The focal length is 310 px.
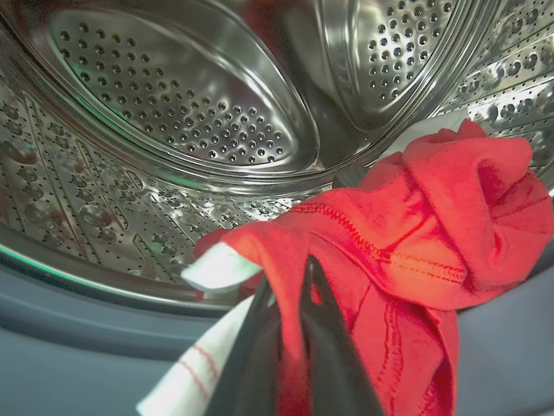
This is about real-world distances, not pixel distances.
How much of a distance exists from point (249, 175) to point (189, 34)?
0.507 feet

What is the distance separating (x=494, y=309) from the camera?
0.126 metres

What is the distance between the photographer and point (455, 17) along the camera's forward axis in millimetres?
299

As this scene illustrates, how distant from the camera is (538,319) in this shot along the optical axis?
11.3 centimetres

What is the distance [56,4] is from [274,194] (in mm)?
271

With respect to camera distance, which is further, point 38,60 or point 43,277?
point 38,60

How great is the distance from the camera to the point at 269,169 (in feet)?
1.280

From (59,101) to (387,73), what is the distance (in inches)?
13.03

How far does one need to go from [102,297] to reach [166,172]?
249mm

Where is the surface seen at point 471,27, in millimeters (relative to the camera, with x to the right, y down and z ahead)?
(184, -171, 288)

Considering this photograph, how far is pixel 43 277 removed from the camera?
0.130 meters

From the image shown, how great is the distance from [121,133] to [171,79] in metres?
0.079

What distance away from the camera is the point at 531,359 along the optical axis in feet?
0.351

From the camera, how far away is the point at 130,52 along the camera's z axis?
328 millimetres

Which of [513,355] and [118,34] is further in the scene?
[118,34]

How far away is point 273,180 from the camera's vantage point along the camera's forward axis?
0.392m

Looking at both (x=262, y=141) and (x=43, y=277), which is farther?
(x=262, y=141)

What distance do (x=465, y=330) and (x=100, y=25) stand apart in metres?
0.382

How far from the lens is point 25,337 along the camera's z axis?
0.352ft

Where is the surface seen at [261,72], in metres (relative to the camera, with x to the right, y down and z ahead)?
(-0.015, -0.141, 0.341)

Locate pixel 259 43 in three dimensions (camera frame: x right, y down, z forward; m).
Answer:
(-0.016, -0.163, 0.323)
